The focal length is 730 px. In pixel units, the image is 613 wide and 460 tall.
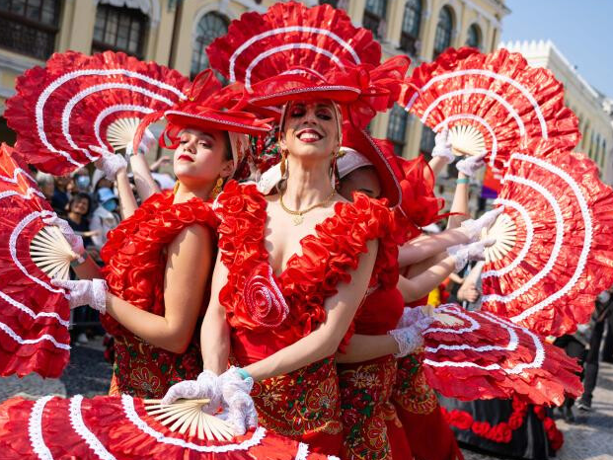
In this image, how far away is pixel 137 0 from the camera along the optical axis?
17.4 m

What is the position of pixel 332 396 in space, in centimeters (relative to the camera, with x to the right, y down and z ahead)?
(9, 56, 245)

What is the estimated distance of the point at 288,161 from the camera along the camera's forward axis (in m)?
2.52

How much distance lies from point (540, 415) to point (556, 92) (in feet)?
10.8

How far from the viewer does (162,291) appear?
2.58 metres

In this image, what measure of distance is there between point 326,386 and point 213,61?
1.85m

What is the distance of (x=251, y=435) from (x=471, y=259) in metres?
1.76

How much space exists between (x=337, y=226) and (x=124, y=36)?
55.3ft

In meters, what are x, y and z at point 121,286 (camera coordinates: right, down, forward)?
(-0.66, 0.20, 2.60)

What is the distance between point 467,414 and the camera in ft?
19.3

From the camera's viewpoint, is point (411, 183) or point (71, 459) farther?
point (411, 183)

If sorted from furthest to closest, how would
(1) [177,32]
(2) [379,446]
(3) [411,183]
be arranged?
1. (1) [177,32]
2. (3) [411,183]
3. (2) [379,446]

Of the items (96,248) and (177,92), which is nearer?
(177,92)

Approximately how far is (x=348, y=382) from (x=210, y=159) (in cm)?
97

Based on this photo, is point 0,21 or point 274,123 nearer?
point 274,123

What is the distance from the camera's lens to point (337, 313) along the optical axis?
2.31 meters

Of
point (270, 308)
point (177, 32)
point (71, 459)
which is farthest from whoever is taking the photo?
point (177, 32)

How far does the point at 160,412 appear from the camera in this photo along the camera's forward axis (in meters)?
2.11

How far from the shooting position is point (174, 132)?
272 cm

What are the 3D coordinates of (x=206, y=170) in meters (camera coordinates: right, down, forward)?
(-0.37, -0.22, 2.68)

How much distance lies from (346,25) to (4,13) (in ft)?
46.2

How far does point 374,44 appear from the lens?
3.66 metres

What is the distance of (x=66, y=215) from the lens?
7507 millimetres
